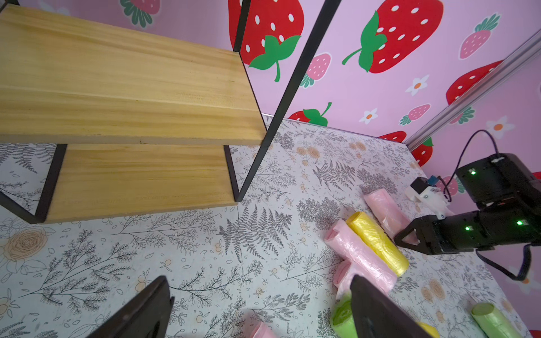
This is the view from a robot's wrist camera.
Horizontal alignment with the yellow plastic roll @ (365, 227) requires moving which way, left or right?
My answer: right.
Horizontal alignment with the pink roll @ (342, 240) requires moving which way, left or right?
My answer: right.
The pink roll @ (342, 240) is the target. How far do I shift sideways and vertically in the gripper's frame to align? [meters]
The in-plane displacement from the gripper axis to the pink roll @ (342, 240) amounts to 0.153 m to the right and 0.182 m down.
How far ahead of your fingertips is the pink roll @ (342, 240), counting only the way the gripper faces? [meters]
About 0.211 m along the axis.
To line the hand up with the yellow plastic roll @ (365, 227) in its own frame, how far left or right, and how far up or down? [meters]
Go 0.214 m to the right and 0.183 m down.
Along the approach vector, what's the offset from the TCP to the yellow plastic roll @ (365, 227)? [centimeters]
24.7 cm ahead.
